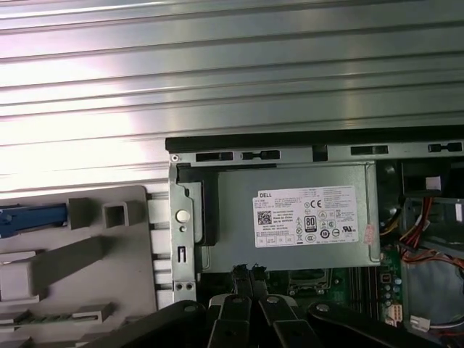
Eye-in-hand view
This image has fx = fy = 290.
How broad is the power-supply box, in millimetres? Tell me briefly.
Roughly 76 millimetres.
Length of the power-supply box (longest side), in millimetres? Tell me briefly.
That's around 118 millimetres.
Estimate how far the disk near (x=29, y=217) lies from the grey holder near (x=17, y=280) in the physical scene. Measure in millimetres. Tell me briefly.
I get 67 millimetres.
